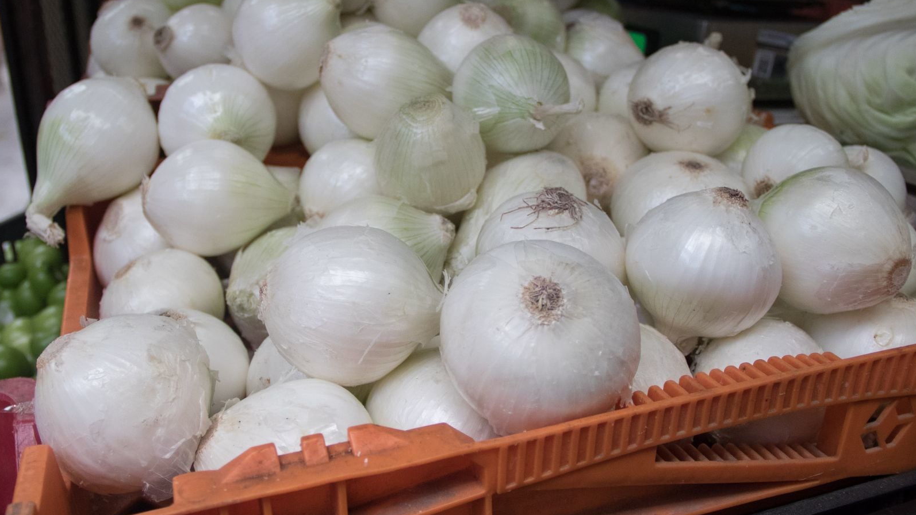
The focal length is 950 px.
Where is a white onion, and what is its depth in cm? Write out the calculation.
Position in the image: (538, 336)
Edges: (441, 314), (637, 358)
Size in pixels = √((637 - 441)² + (358 - 314)²) = 201 px
Physical size ≈ 10.0 cm
Depth = focal length · physical size / size in pixels = 950 · 10.0 / 201 = 47.3 cm
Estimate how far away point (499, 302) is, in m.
0.470
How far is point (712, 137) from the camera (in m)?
0.568
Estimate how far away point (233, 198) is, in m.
0.565
